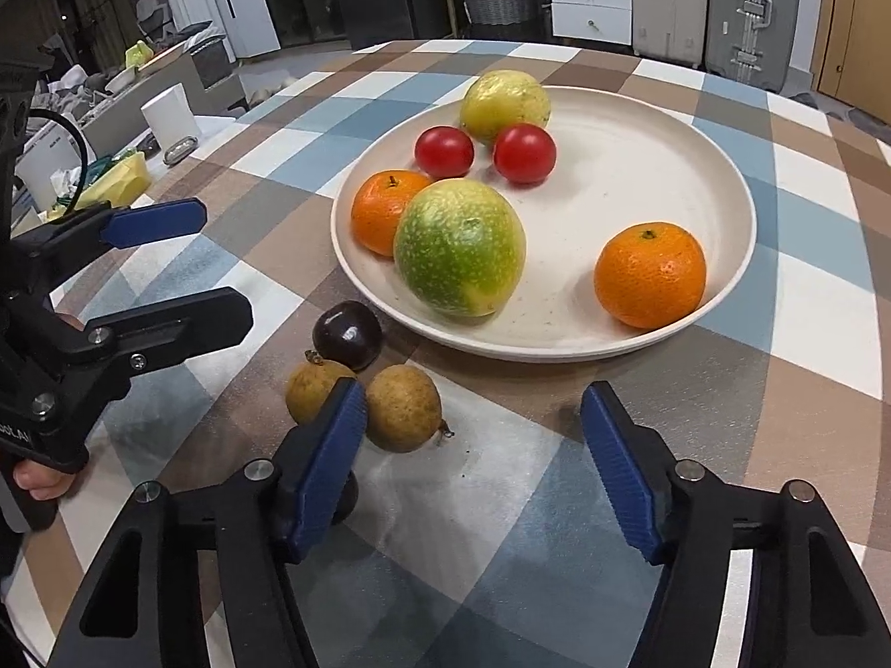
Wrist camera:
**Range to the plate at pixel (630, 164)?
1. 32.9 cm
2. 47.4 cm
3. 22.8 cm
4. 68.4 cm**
3

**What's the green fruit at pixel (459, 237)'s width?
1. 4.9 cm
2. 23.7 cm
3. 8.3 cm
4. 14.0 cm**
1

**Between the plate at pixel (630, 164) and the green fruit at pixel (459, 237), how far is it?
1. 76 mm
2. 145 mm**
2

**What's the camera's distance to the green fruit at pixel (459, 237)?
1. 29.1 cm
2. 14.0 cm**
2

